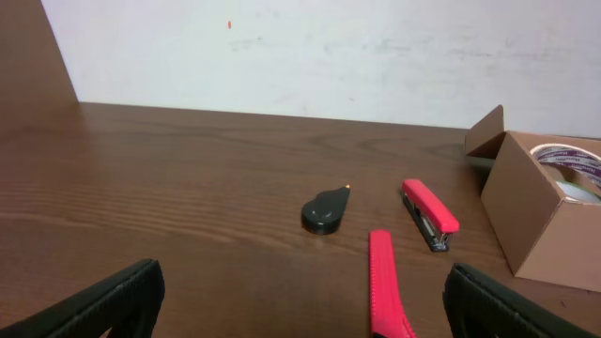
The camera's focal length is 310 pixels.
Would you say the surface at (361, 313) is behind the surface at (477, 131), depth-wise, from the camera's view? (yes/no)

no

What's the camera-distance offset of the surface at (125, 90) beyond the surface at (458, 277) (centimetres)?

approx. 53.7 cm

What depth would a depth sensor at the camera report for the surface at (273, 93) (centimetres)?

approx. 59.4 cm

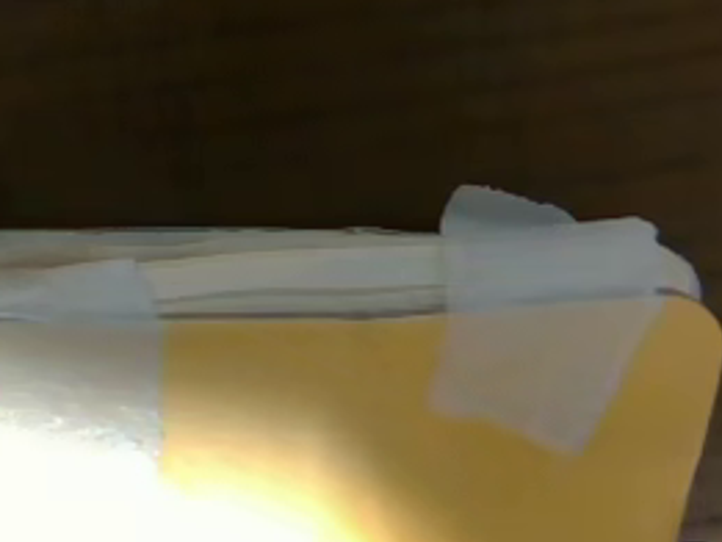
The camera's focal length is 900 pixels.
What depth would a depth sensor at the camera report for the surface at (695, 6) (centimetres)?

approx. 8.8 cm

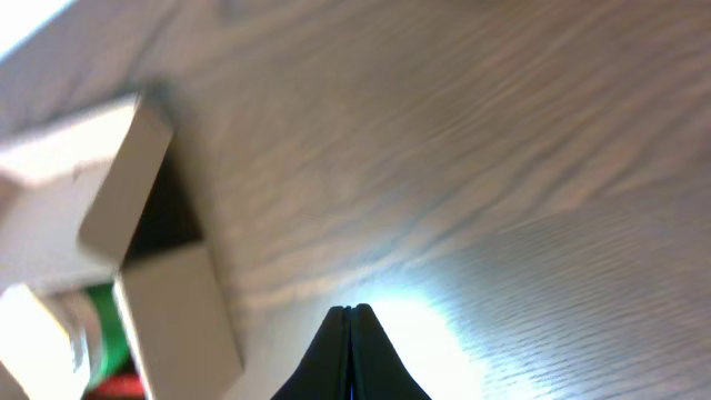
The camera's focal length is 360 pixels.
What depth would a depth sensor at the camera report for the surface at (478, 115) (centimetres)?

approx. 26.7 cm

